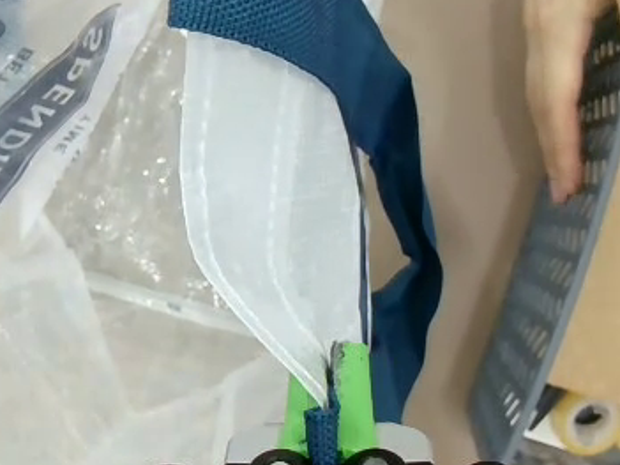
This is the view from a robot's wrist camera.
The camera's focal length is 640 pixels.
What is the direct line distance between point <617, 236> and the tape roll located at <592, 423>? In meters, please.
Approximately 0.133 meters.
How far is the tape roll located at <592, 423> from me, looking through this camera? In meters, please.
It's roughly 0.397 meters from the lens.
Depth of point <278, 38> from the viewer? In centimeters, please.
11.1 centimeters from the camera.
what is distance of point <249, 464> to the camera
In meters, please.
0.101 meters, roughly.
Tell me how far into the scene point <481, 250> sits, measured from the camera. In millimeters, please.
It's roughly 402 millimeters from the lens.
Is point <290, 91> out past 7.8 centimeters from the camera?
Yes.
